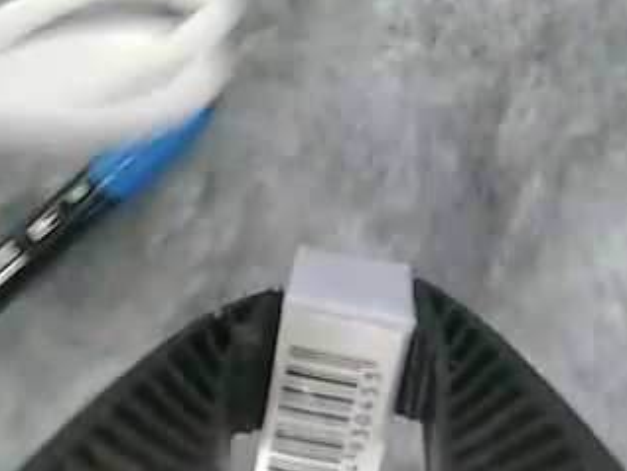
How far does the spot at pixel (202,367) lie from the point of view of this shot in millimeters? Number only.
116

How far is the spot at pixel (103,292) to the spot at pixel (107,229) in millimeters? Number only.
14

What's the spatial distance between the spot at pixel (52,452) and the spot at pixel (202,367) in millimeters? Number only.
23

